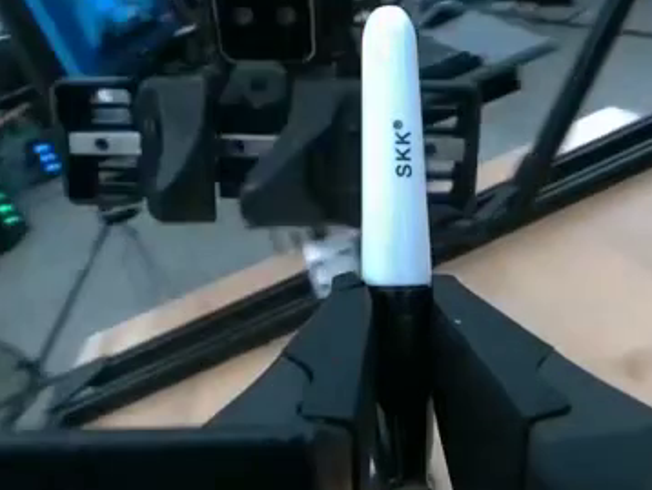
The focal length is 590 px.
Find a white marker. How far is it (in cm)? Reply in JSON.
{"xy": [390, 152], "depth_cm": 10.3}
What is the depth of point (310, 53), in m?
0.262
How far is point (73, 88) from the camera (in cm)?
25.2
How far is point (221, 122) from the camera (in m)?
0.255
